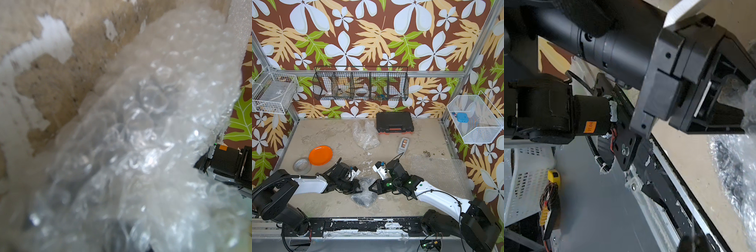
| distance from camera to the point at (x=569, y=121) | 397 mm |
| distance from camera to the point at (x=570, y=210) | 686 mm |
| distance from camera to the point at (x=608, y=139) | 459 mm |
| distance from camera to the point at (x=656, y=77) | 133 mm |
